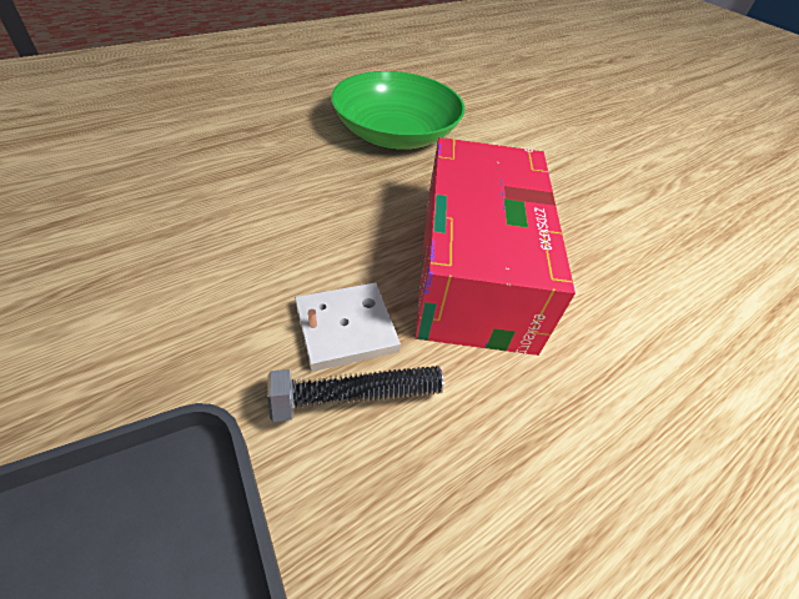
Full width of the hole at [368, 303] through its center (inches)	0.4 in
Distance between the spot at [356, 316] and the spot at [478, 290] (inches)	3.9 in
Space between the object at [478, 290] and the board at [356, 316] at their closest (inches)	0.6 in
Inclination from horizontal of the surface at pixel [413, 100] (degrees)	42°
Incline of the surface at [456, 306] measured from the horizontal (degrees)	90°
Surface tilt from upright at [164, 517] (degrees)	90°
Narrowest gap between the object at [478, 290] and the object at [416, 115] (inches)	2.5 in
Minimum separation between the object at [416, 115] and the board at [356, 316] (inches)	7.3 in
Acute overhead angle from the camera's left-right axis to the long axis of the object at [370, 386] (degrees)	9°
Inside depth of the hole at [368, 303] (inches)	0.3 in
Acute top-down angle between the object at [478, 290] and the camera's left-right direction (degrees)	85°
